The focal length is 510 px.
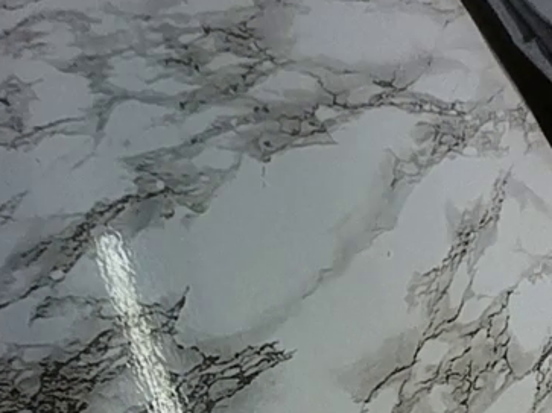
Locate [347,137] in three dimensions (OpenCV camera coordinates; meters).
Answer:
(0.041, -0.040, 0.293)

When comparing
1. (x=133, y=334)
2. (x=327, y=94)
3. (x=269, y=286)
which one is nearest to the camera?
(x=133, y=334)

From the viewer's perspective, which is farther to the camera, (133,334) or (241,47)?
(241,47)

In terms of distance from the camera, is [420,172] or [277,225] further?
[420,172]

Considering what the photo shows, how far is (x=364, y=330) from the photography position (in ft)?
0.834

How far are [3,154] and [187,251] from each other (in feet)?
0.340

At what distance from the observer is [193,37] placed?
0.284m

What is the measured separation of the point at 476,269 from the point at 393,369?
8.5cm

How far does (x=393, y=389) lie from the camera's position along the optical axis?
0.814 ft

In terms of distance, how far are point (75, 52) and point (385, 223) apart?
19.6cm

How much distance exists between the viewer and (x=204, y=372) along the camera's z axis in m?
0.223

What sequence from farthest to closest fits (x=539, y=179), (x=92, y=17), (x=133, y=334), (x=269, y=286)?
(x=539, y=179) → (x=92, y=17) → (x=269, y=286) → (x=133, y=334)

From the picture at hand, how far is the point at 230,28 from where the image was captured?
294 mm

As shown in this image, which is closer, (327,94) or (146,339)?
(146,339)

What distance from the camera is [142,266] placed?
23.1cm

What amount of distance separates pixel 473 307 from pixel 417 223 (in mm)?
60

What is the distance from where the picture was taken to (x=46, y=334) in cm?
20.6

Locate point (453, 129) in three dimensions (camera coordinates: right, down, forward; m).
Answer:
(0.117, -0.051, 0.323)

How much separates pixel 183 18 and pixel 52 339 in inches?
7.58

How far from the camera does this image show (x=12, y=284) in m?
0.208

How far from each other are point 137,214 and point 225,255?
4.7 centimetres

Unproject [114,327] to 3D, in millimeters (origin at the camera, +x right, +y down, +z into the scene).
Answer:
(-72, 54, 218)

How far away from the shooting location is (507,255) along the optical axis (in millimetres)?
301
